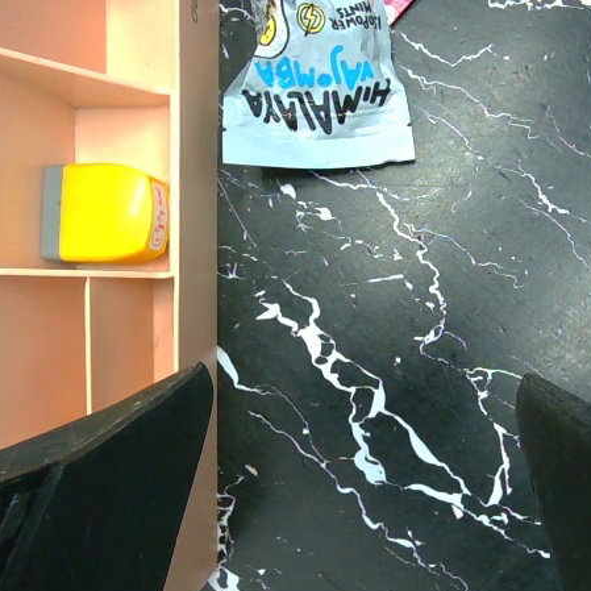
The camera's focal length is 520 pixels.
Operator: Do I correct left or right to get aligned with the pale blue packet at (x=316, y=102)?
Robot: left
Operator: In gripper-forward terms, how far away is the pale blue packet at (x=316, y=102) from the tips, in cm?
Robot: 14.9
